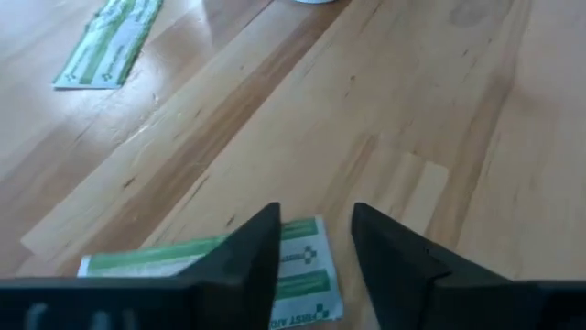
State the gripper-frame displacement from the fingertips to the pale green-printed bandage packet at pixel (x=308, y=301). (in cm) Answer: To get to the pale green-printed bandage packet at pixel (x=308, y=301): 0.6 centimetres to the left, 1.5 centimetres down and 2.4 centimetres back.
